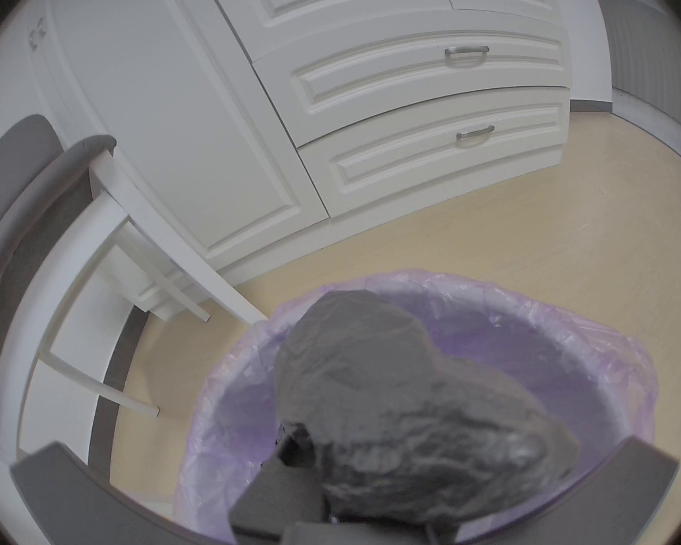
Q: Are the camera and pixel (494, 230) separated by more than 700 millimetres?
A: no
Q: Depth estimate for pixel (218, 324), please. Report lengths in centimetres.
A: about 53.5 centimetres
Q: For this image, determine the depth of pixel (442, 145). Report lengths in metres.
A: about 0.405 metres
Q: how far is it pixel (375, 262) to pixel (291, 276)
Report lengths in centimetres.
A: about 22.8 centimetres
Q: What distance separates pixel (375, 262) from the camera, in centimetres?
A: about 47.3 centimetres
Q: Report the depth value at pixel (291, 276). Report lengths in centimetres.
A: about 55.4 centimetres
